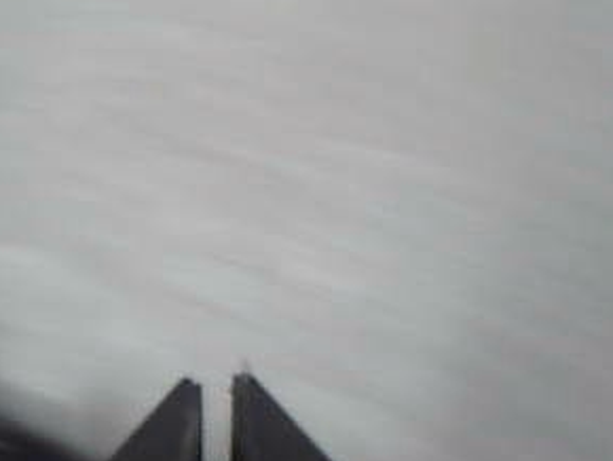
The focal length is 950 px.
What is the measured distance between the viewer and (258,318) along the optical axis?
0.416 metres

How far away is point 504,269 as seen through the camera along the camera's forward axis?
1.497ft

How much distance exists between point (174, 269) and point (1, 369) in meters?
0.086

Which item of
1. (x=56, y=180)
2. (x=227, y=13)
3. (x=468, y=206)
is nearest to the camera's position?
(x=56, y=180)

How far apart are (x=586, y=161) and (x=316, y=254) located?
6.32 inches

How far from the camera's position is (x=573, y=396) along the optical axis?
1.390 feet

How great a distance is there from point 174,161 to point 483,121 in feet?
0.548

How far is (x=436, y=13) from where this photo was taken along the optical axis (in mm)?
553

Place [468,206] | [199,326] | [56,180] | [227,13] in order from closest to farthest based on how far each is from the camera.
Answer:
[199,326] → [56,180] → [468,206] → [227,13]

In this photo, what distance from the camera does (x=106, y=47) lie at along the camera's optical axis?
49.1cm

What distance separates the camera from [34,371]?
0.380 metres

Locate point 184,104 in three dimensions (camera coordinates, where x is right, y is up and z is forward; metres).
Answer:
(-0.062, 0.064, 0.479)

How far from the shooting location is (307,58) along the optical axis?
0.513m

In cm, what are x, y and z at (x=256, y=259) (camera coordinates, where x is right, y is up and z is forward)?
(-2.3, -1.3, 43.3)

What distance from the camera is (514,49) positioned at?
547 mm

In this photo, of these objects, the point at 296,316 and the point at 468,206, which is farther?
the point at 468,206

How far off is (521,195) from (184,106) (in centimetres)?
17.3

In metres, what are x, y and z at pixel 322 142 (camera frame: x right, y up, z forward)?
(0.008, 0.044, 0.481)

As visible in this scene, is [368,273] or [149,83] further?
[149,83]

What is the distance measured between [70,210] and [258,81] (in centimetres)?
12.8

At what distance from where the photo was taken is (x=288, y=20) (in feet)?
1.735

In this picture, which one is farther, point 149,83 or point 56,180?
point 149,83

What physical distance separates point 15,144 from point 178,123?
0.081 meters
